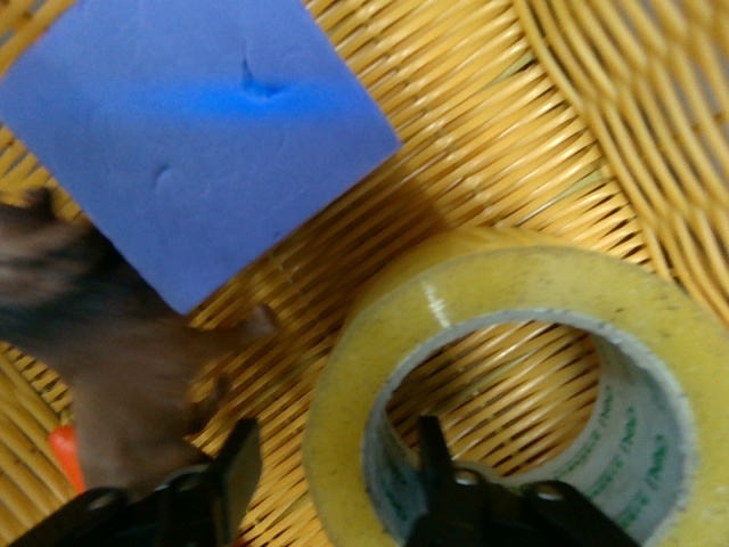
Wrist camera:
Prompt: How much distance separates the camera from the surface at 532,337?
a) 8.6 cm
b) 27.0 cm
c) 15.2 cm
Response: c)

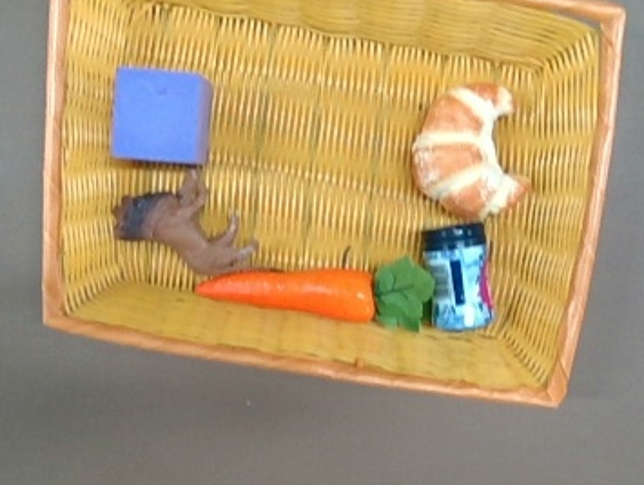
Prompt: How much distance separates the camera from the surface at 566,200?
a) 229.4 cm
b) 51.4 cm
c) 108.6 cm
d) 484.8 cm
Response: b)

